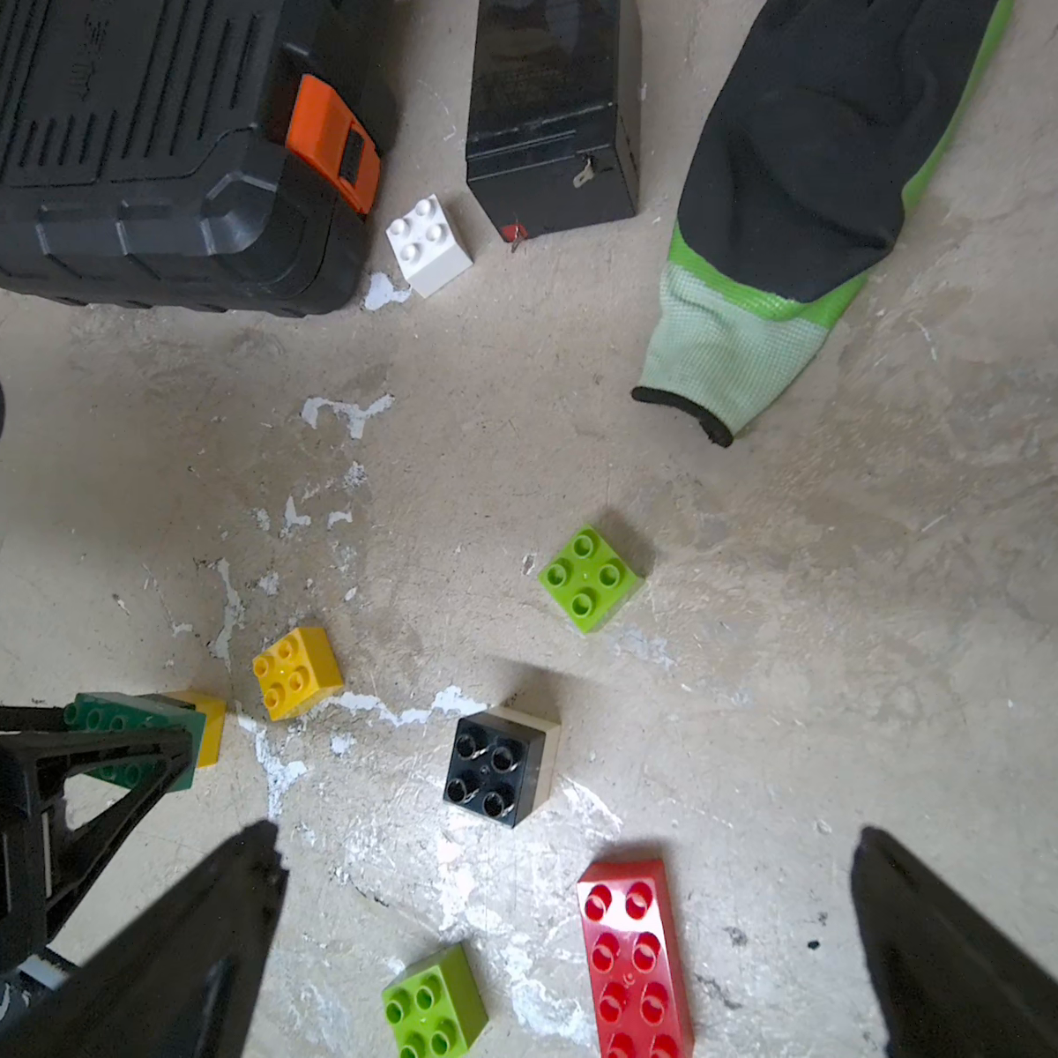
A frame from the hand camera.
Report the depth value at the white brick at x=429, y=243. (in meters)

About 0.300 m

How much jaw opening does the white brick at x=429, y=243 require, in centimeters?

About 3.1 cm

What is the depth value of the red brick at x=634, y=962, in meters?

About 0.219 m

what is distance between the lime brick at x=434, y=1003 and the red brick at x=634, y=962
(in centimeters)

About 8.8 cm

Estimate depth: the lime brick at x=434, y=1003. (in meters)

About 0.243 m

